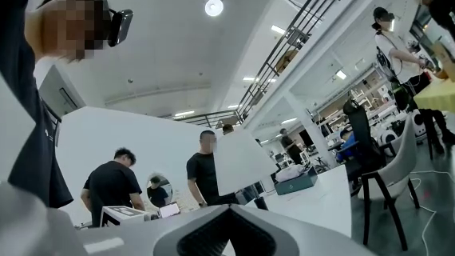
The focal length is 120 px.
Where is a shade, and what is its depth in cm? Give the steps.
Pixel: (239, 162)
Edge pixels: (231, 132), (250, 186)
Size in pixels = √((250 - 231)² + (186 - 132)²) = 57 px
Actual size ≈ 17.0 cm
Depth = focal length · actual size / size in pixels = 120 · 17.0 / 57 = 35.8 cm
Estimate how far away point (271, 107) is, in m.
3.46
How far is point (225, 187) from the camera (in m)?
0.33
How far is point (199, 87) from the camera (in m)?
5.75
